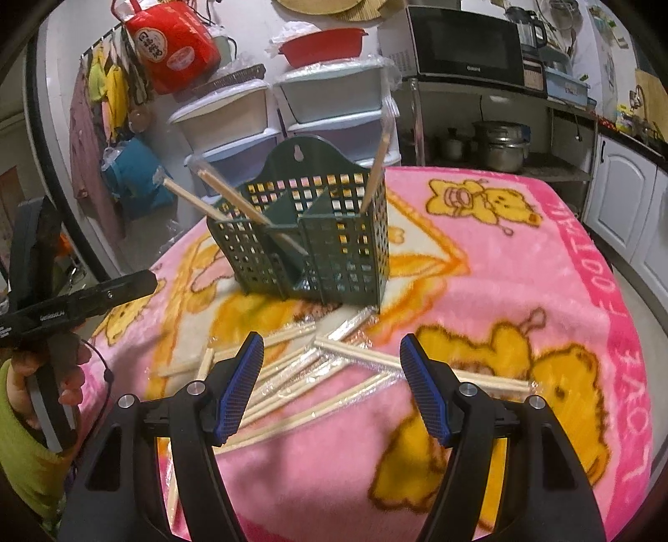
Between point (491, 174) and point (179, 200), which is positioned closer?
point (491, 174)

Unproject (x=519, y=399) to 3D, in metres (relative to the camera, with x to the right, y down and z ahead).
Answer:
(0.149, 0.099, 0.144)

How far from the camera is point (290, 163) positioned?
25.0 cm

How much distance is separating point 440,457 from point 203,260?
426mm

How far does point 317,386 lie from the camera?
199 millimetres

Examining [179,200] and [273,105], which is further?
[179,200]

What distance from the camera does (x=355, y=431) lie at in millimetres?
163

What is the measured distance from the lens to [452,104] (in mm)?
913

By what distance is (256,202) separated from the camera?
0.297 m

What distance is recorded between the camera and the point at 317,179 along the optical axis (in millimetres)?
258

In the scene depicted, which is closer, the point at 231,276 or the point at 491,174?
the point at 231,276

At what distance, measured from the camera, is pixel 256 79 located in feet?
1.858

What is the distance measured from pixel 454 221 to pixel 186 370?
401 mm

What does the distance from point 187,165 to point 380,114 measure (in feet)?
2.070

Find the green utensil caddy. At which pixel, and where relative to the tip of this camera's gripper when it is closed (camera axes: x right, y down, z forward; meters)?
(309, 246), offset (-0.020, -0.060, 0.093)

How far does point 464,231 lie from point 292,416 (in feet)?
1.026

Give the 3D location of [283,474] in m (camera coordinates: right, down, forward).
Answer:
(-0.035, 0.147, 0.144)

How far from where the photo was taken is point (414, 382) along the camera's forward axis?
0.094 meters
